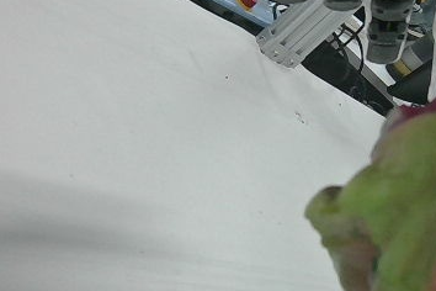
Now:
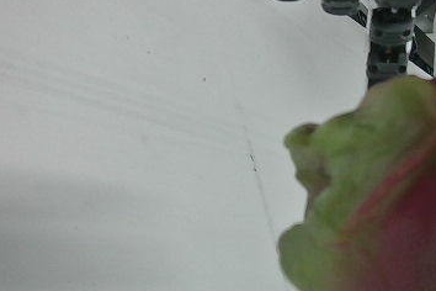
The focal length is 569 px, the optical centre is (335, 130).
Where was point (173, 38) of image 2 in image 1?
[298, 203]
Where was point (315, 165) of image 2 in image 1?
moved
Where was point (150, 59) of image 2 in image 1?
[286, 231]
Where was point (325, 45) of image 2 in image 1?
hidden
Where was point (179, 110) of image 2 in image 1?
[319, 281]
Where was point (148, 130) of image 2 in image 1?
out of view
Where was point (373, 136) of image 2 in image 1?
moved
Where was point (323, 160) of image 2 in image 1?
moved
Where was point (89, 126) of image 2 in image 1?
out of view
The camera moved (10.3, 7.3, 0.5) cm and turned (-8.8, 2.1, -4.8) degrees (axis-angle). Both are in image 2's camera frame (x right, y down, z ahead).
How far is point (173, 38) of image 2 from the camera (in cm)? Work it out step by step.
Same point in image 1: (298, 203)
Lens distortion: small
With the camera's turn undone = (298, 203) rotated by (8.8, -2.1, 4.8) degrees = (275, 111)
Disparity in x = 275 - 173 = 102 px
Pixels from centre = 275 - 335 = -60 px
Depth = (focal length * move right - pixels from centre * move ahead) / disparity = (569 * 10.3 - (-60) * 0.5) / 102 = (5860.7 - (-30)) / 102 = 5890.7 / 102 = 57.8 cm
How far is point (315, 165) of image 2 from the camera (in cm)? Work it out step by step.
Same point in image 1: it moved, so can't triangulate
Depth by eye ≈ 12.4 cm
